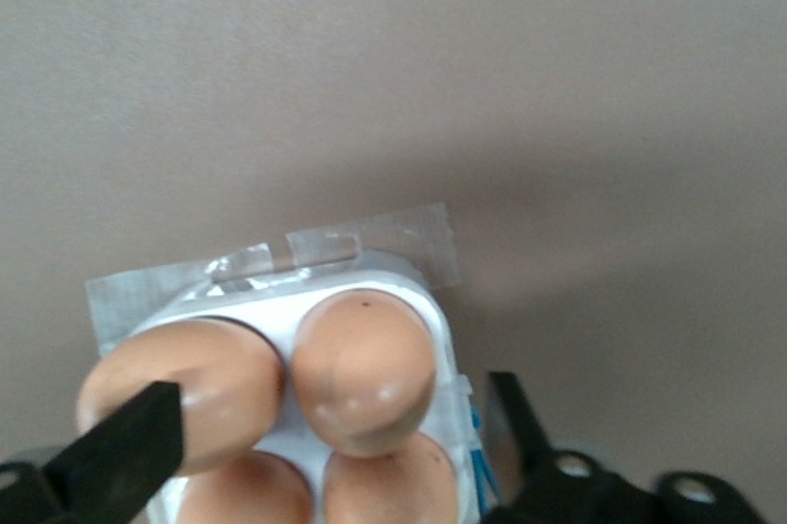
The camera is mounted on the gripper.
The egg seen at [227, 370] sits 3 cm from the gripper's fingertips.
